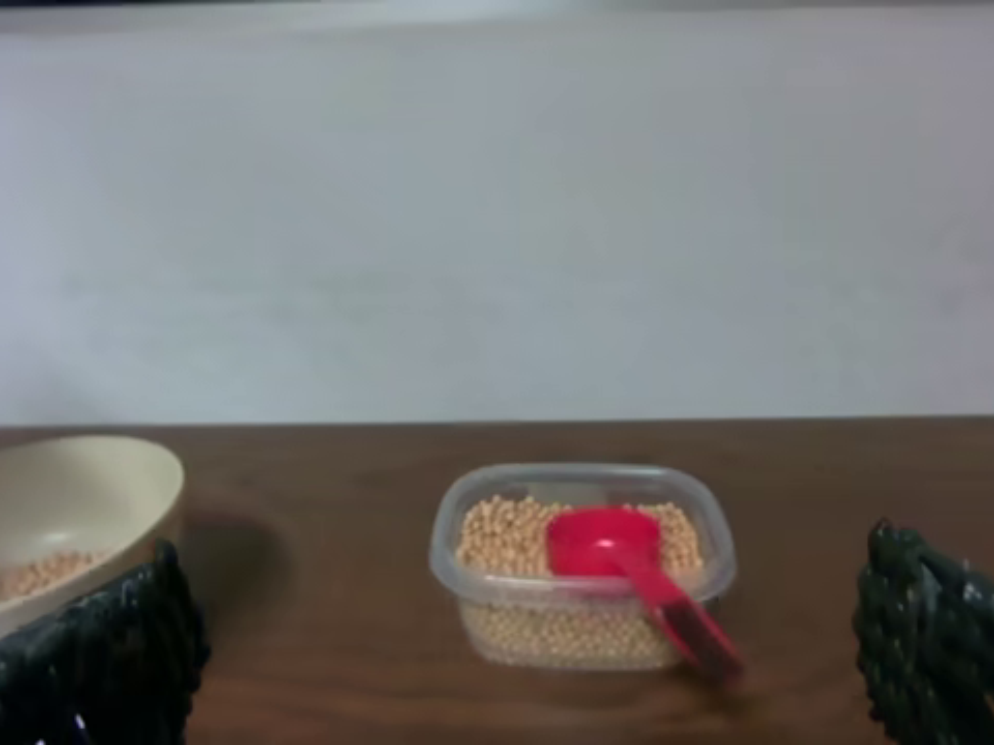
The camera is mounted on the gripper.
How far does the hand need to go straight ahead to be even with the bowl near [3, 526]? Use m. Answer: 0.242 meters
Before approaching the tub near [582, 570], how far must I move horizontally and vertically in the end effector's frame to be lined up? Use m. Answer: 0.035 meters to the right, 0.170 meters down
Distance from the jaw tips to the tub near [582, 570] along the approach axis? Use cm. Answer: 20.5 centimeters
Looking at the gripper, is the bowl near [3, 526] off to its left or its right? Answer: left
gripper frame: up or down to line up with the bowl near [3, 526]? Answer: down
